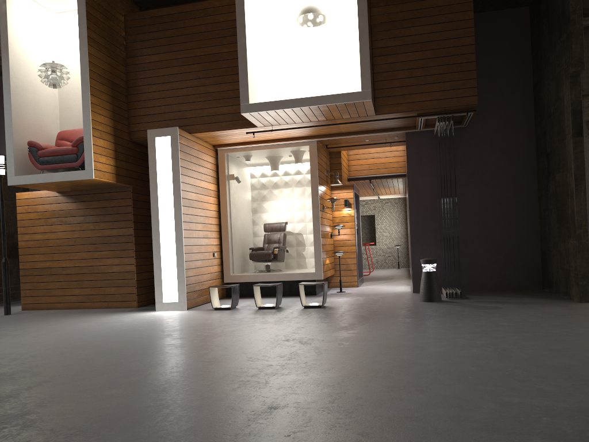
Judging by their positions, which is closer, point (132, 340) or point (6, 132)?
point (132, 340)

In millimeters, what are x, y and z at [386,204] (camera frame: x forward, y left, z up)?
(18956, -3435, 1558)

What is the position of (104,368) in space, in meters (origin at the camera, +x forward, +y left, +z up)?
(4.46, 1.66, -1.07)

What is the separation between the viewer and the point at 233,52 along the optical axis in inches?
348

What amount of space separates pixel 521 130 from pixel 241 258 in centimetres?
600

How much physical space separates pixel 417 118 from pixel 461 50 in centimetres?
121

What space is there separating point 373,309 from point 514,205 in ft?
12.0

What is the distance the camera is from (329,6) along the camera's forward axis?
30.4ft

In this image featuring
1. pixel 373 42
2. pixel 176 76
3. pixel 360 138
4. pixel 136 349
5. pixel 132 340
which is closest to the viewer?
pixel 136 349

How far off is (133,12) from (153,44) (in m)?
0.73

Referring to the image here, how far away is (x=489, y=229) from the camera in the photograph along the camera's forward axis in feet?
30.5

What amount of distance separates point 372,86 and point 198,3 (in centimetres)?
355

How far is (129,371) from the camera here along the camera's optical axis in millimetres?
4305

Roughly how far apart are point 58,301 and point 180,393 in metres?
7.10

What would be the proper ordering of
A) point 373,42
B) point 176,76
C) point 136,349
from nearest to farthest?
point 136,349 → point 373,42 → point 176,76

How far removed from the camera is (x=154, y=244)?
28.4 feet

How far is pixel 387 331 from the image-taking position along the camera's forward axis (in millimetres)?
5649

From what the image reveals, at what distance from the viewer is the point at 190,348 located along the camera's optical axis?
5.19 metres

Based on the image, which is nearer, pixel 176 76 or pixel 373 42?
pixel 373 42

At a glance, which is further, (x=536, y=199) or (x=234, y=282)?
(x=234, y=282)

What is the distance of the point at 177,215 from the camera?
8.57 m

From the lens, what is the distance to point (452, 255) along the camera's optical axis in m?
8.54

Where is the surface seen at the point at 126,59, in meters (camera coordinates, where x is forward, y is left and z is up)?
(9.27, 3.05, 3.40)
